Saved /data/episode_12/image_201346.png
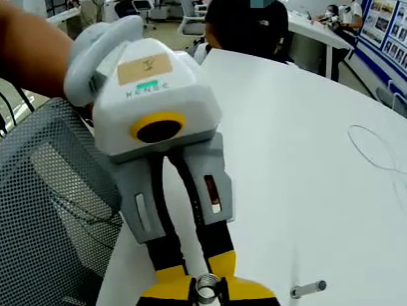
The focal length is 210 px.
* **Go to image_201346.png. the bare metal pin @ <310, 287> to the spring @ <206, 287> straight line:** 13.1 cm
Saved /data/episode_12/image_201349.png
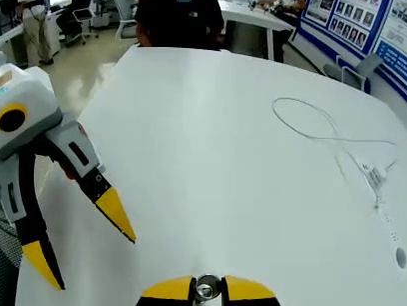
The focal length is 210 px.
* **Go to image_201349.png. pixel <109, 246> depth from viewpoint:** 20.5 cm
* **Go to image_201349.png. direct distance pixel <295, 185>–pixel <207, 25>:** 102.0 cm
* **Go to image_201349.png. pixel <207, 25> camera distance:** 99.2 cm
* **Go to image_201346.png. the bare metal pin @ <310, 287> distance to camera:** 16.1 cm
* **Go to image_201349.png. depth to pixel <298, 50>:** 350.4 cm
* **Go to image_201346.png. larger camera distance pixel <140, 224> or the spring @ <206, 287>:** pixel <140, 224>
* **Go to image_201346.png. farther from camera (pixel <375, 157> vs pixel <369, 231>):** pixel <375, 157>
